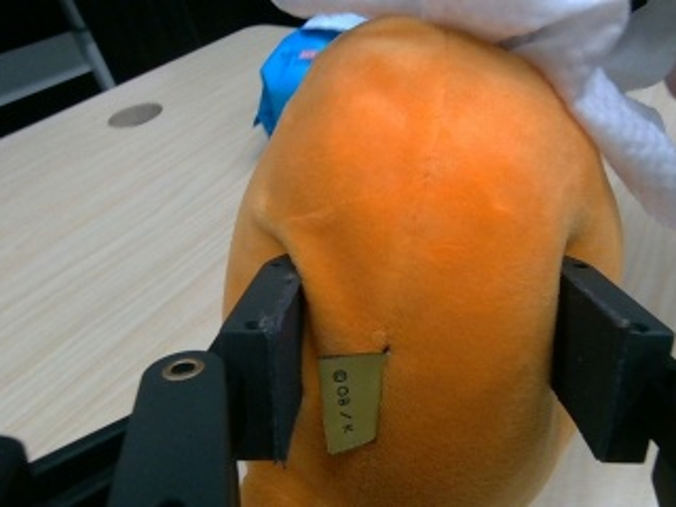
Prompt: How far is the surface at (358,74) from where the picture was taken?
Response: Maybe 9 cm.

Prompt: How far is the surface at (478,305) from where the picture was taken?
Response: Maybe 8 cm.

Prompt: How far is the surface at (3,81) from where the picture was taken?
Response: Maybe 174 cm.

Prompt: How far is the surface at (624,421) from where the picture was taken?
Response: Maybe 7 cm.

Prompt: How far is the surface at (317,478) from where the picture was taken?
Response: Maybe 9 cm.

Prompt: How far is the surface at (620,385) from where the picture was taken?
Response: Maybe 7 cm.

